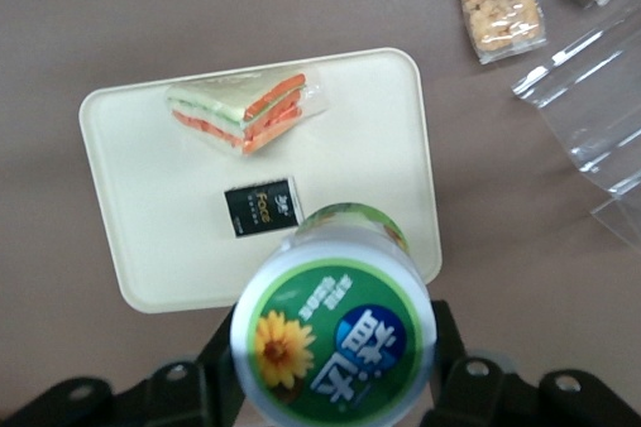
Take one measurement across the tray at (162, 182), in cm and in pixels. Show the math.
Physical size: about 38.6 cm
Edges: (100, 203), (430, 162)
Apparent size = sqrt((430 - 100)^2 + (203 - 162)^2) = 333 px
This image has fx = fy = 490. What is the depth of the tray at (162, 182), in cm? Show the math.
Depth = focal length * physical size / apparent size = 490 * 38.6 / 333 = 56.8 cm
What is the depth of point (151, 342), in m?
0.596
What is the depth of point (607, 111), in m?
0.513
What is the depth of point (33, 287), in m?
0.593
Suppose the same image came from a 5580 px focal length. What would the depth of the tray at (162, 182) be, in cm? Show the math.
Depth = focal length * physical size / apparent size = 5580 * 38.6 / 333 = 646.8 cm
